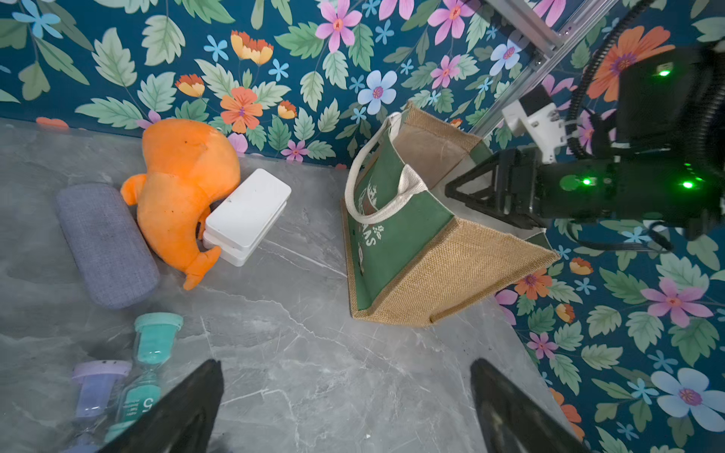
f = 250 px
Input: How should the jaws travel relative to themselves to get to the orange plush toy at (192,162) in m?
Output: 0.205 to the left, 0.009 up and 0.269 forward
Input: how far is the white box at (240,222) off the gripper centerline, left or right in m?
Output: 0.152 to the left
Input: Which one is closer to the fingertips here, the canvas bag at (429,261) or the grey fabric roll?
Output: canvas bag
Input: Tool tip moves 0.1 metres along its heading. Still short of the white box afterwards? True or false?
Output: true
